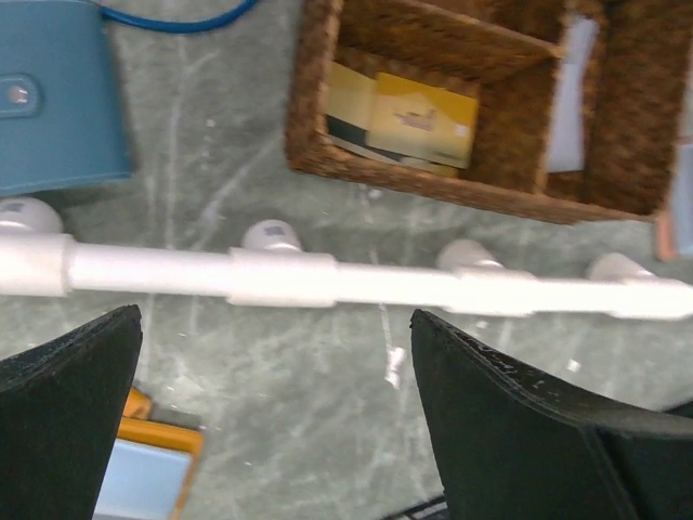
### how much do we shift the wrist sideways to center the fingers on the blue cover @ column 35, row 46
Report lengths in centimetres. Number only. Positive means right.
-13.8

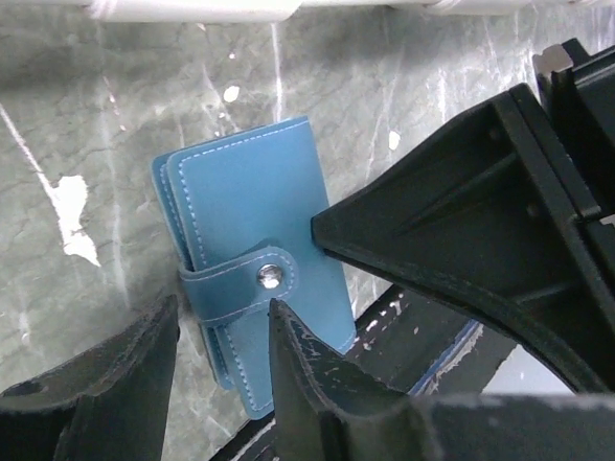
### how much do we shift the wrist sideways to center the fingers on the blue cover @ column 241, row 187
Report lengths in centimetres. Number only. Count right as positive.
0.6

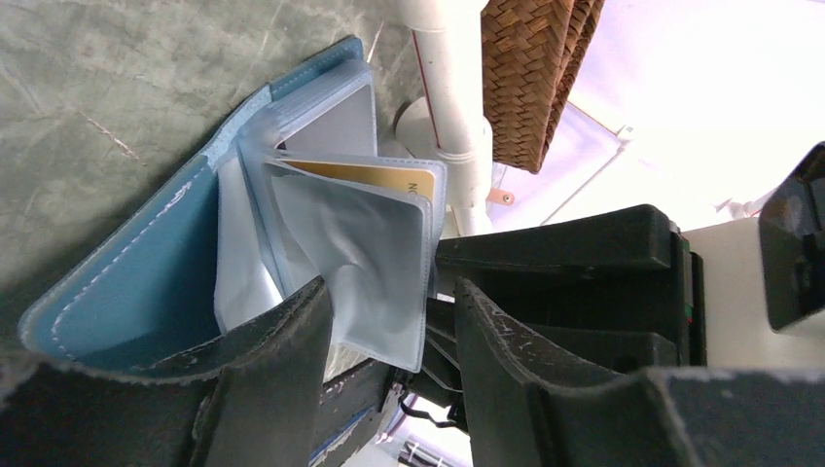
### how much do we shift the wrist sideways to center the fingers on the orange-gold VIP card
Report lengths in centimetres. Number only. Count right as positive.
0.3

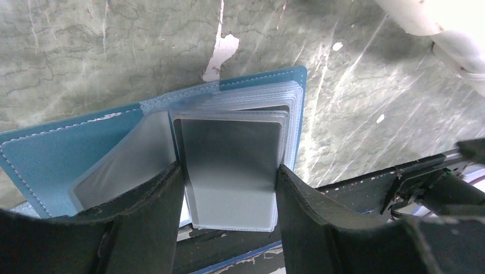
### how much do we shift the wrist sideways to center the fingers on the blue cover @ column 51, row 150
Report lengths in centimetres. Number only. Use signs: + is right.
-8.4

